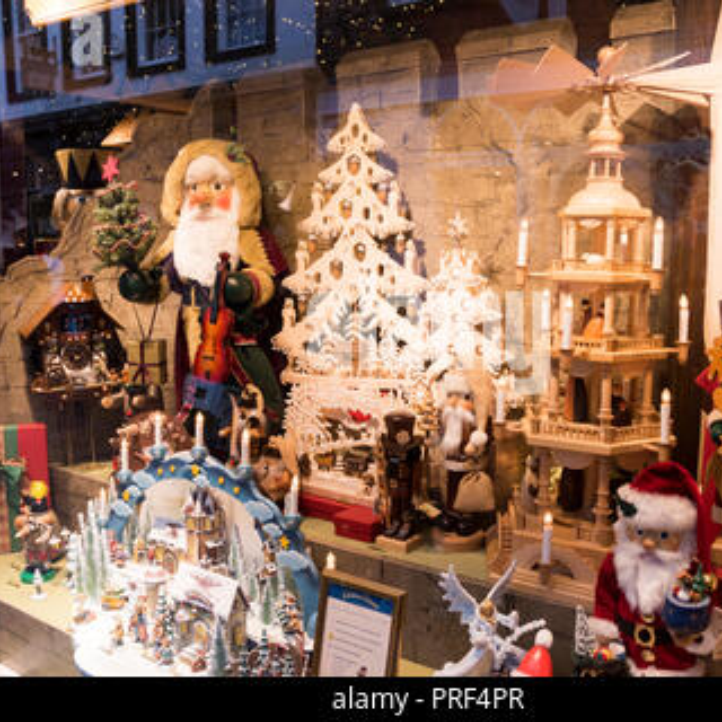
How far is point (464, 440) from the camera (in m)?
2.260
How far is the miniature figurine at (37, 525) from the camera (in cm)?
256.8
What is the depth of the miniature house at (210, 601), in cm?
193.8
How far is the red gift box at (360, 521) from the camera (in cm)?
231.6
